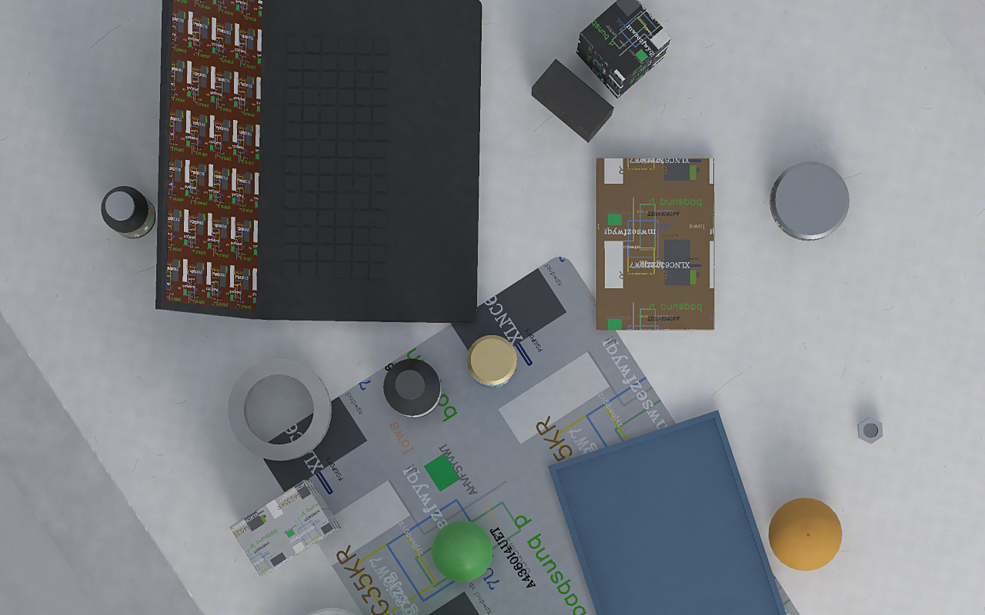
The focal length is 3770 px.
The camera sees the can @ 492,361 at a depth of 3.99 m.
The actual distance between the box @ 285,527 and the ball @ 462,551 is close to 0.22 m.
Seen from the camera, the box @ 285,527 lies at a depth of 3.94 m.
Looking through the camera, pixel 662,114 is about 4.14 m away.
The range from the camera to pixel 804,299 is 4.13 m.
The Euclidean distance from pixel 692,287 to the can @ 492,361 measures 0.26 m.
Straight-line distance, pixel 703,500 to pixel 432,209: 0.43 m.
